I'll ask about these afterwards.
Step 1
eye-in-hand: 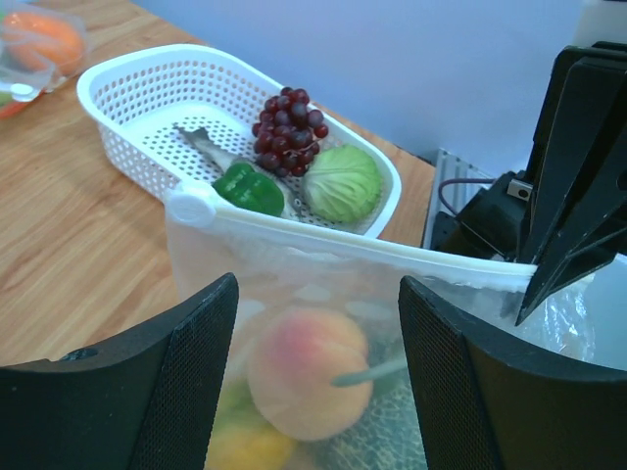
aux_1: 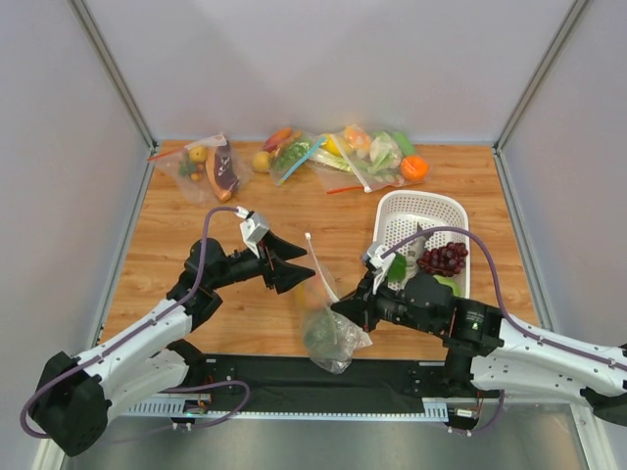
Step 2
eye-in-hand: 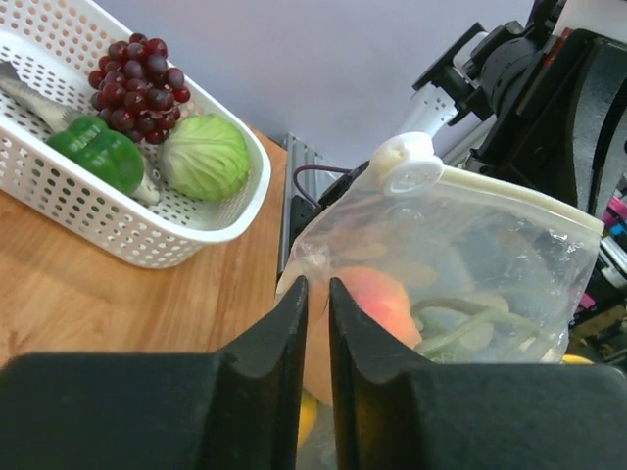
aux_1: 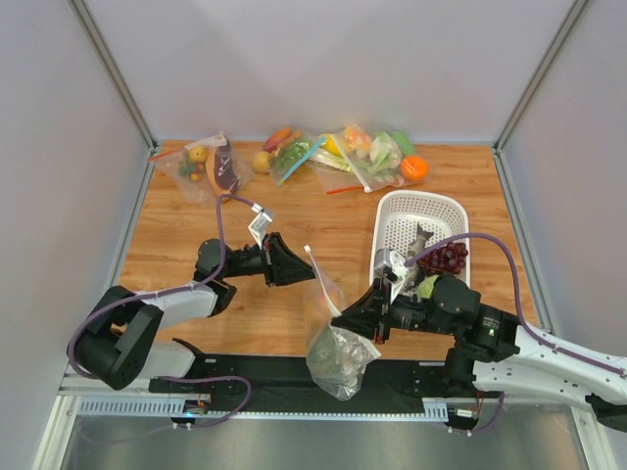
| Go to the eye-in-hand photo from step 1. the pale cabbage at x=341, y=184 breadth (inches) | 3.6 |
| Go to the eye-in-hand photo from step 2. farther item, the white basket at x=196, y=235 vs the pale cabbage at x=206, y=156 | pale cabbage |
